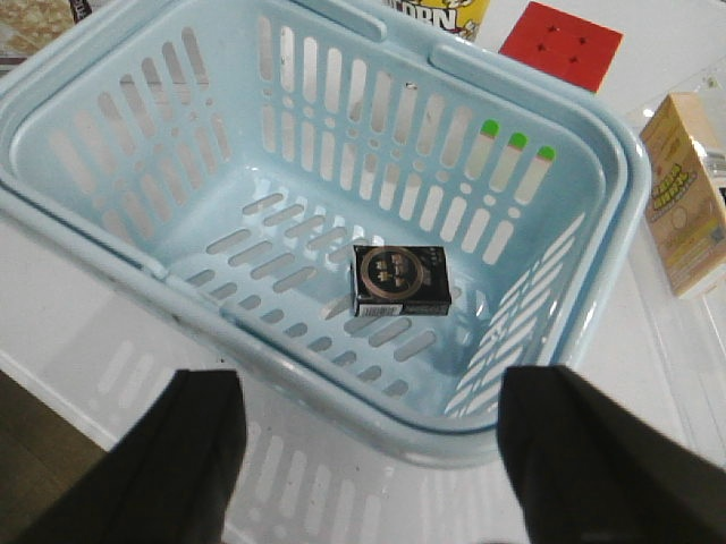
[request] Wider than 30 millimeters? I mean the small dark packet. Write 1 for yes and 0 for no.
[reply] 1
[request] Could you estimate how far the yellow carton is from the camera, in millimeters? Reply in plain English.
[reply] Close to 444 millimeters.
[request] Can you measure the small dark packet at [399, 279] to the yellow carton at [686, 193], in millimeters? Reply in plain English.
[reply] That's roughly 239 millimeters.
